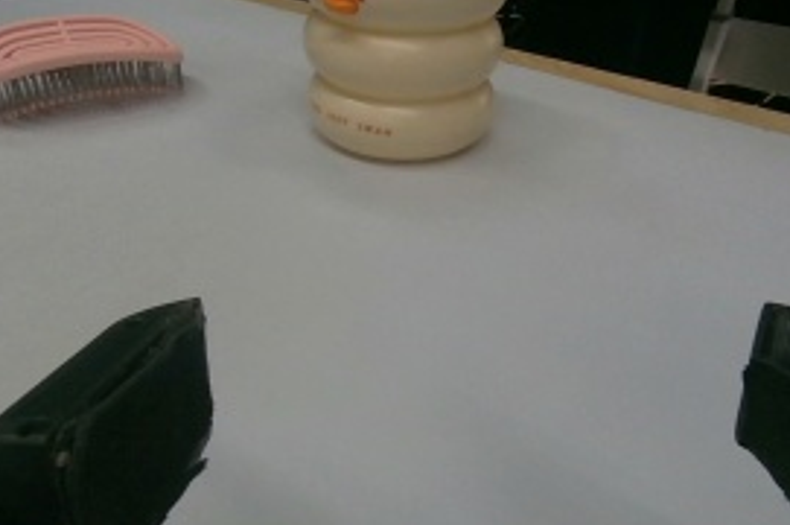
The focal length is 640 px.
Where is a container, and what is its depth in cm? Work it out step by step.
Pixel: (406, 62)
Edges: (307, 56), (499, 56)
Size in the image = 499 − 307 = 192 px
True size ≈ 9.4 cm
Depth = focal length × true size / size in the image = 640 × 9.4 / 192 = 31.3 cm
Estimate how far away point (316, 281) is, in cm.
24.9
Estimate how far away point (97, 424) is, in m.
0.062
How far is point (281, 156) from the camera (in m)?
0.330
